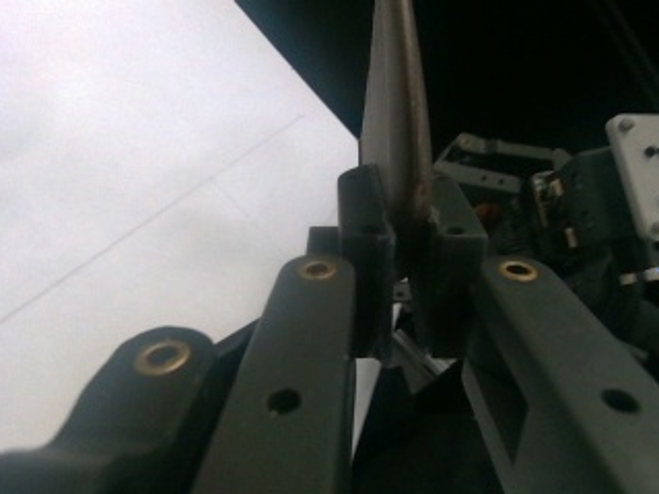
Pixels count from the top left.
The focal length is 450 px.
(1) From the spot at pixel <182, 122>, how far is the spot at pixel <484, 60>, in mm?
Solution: 907 millimetres
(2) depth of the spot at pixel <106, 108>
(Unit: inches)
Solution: 12.2 inches
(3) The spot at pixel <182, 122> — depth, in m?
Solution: 0.352 metres
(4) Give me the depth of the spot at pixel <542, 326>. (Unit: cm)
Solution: 6.3 centimetres
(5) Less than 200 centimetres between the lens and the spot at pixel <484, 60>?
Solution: yes
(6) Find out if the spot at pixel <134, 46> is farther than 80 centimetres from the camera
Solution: no
